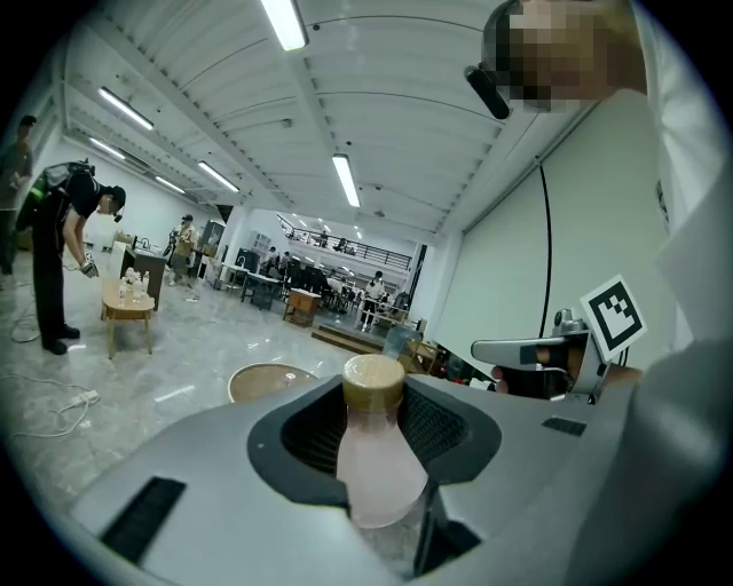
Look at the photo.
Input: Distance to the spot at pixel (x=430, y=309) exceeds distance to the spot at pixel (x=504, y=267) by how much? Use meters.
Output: Roughly 1.35 metres.
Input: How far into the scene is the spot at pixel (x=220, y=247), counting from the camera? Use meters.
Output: Roughly 3.99 metres.
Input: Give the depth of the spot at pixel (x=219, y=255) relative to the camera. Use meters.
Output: Roughly 4.00 metres.
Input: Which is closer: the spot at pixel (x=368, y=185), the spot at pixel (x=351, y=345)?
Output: The spot at pixel (x=368, y=185).
